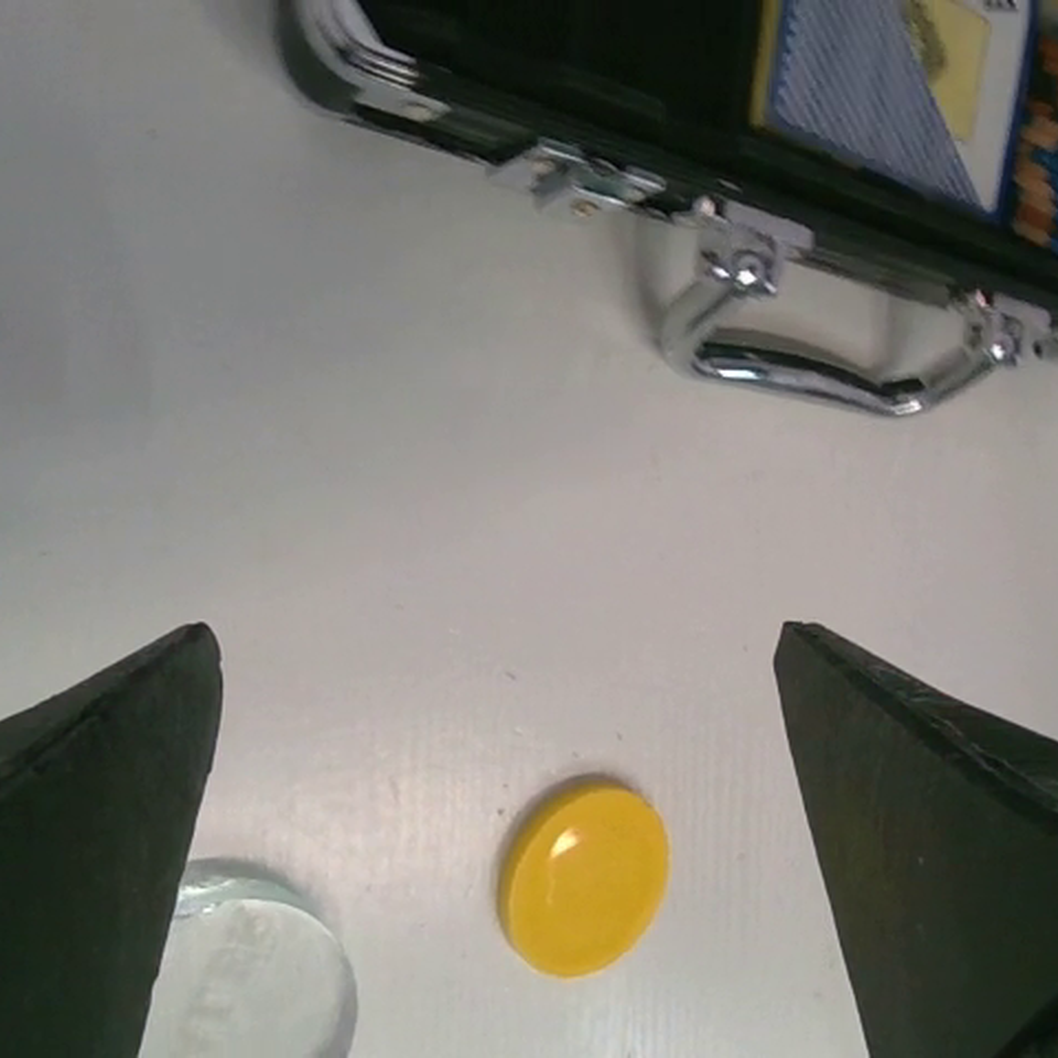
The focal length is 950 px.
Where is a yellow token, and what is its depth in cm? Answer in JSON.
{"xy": [585, 860], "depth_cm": 24.1}
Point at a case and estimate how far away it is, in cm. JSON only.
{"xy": [585, 93], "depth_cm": 17.1}
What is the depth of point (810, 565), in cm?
27.5
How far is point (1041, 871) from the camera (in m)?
0.077
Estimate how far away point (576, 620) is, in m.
0.235
